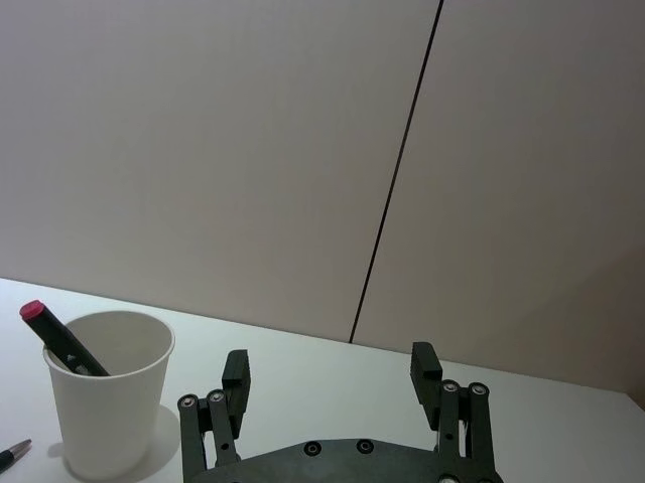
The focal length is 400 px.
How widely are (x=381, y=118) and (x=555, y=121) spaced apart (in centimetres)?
20.0

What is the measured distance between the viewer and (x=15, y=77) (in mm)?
453

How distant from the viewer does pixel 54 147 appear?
19.00 inches

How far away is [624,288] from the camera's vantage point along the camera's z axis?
20.43 inches

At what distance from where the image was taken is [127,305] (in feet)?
1.788

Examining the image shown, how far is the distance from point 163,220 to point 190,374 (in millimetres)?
199

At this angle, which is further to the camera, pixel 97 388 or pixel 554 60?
pixel 554 60

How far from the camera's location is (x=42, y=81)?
455 millimetres

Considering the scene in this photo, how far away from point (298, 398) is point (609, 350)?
0.445 meters

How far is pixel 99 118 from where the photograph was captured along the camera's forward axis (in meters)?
0.470

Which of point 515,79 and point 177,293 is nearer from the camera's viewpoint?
point 515,79

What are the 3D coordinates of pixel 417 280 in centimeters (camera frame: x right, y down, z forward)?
(13.0, 5.1, 52.8)

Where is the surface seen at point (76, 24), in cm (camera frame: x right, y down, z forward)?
(-26.9, -24.1, 43.5)

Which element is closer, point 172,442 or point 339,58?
point 172,442

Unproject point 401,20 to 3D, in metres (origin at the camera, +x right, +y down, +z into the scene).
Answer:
(0.088, -0.240, 0.426)

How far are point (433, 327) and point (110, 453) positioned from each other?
1.341 feet

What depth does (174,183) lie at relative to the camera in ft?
1.626

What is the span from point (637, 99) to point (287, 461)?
1.781ft

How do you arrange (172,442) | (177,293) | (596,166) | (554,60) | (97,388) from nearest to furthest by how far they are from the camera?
(97,388) < (172,442) < (554,60) < (596,166) < (177,293)

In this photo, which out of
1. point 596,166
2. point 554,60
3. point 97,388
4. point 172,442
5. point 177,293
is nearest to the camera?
point 97,388

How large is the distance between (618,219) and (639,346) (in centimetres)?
19.8

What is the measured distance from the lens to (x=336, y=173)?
48.5 cm

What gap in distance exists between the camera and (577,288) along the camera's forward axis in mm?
522
